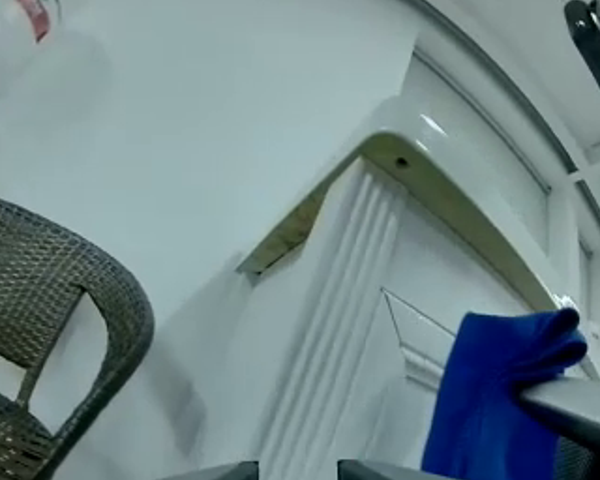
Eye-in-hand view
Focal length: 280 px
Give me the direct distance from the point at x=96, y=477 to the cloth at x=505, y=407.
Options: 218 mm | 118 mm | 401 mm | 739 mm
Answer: 739 mm
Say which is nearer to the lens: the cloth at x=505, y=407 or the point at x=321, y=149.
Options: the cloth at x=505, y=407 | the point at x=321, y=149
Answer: the cloth at x=505, y=407
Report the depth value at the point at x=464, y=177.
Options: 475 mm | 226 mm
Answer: 226 mm
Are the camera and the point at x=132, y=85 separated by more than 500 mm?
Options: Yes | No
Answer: Yes
